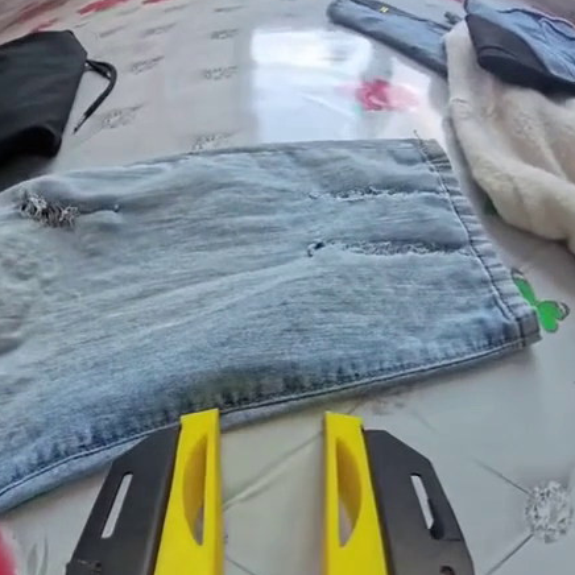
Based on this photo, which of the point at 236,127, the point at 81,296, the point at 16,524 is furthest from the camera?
the point at 236,127

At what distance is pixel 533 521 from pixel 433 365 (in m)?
0.135

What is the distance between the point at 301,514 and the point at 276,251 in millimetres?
202

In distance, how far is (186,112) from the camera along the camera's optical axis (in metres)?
0.443

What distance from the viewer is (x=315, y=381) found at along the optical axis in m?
0.244

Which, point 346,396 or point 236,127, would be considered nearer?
point 346,396

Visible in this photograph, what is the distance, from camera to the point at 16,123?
0.382 metres

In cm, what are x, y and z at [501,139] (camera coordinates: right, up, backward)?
(24.3, 18.8, -39.7)

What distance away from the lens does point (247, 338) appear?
0.265 metres

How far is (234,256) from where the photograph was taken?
308 millimetres

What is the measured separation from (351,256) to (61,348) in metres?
0.245

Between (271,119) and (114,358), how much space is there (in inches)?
12.50

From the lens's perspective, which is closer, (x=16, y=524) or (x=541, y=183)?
(x=16, y=524)

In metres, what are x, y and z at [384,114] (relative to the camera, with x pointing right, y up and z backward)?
(0.116, 0.215, -0.442)

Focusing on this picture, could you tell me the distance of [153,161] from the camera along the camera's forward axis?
387 mm

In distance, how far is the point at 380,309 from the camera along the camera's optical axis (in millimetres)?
282

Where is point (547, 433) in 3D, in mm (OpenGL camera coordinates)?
(202, -91, -232)

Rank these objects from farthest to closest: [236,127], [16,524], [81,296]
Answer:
1. [236,127]
2. [81,296]
3. [16,524]

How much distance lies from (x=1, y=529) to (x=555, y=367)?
0.456m

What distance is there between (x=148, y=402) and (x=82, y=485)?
7.6cm

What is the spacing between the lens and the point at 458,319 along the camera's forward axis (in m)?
0.280

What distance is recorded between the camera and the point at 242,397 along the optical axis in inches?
9.33

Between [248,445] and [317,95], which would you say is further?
[317,95]
